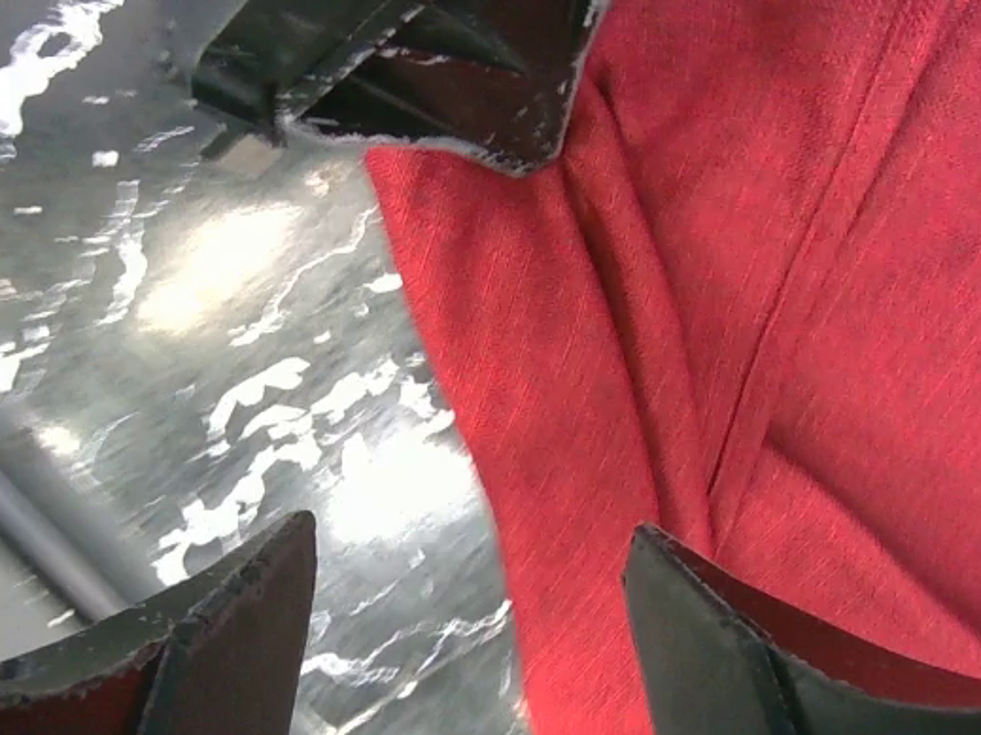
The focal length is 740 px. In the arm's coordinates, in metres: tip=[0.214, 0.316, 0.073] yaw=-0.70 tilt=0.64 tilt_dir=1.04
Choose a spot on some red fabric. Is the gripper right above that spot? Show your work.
Red fabric: at (762, 325)
Spot straight below the gripper: (486, 474)
Offset right in the image ≈ 0.070 m
Offset up in the image ≈ 0.038 m
Image right, in the arm's axes = (cos(yaw), sin(yaw)) = (cos(-0.70), sin(-0.70)) = (0.765, -0.644)
Image up, in the arm's axes = (-sin(yaw), cos(yaw)) = (0.644, 0.765)
Move = offset right · image right + offset up · image up = 0.070 · (0.765, -0.644) + 0.038 · (0.644, 0.765) = (0.078, -0.016) m
Target = tip + move = (0.214, 0.316) + (0.078, -0.016) = (0.292, 0.300) m
Length of the move = √(0.078² + (-0.016)²) = 0.080 m
Lined up (within 0.02 m)? 0.080 ≥ 0.02, so no
